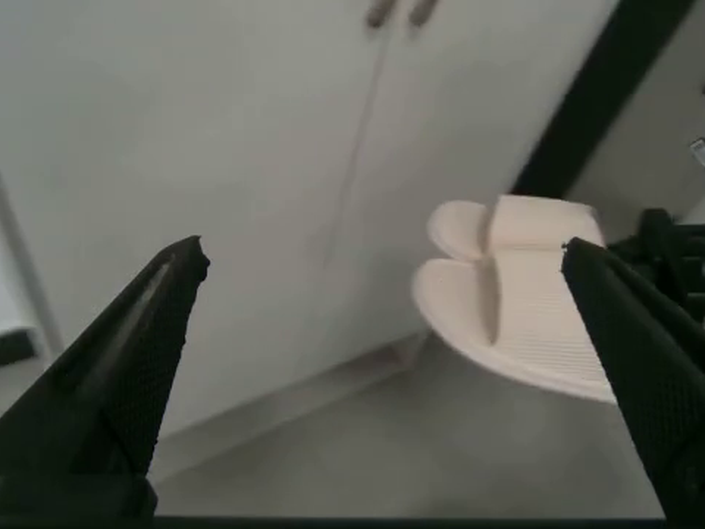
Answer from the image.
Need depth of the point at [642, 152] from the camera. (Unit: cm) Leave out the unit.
82.1
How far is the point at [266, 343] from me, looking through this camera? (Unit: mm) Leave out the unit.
495
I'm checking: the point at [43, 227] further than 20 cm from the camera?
Yes.
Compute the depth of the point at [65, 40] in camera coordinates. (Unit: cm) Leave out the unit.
23.3
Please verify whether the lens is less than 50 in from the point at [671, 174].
Yes.
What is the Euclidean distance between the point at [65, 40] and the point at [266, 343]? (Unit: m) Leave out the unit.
0.329
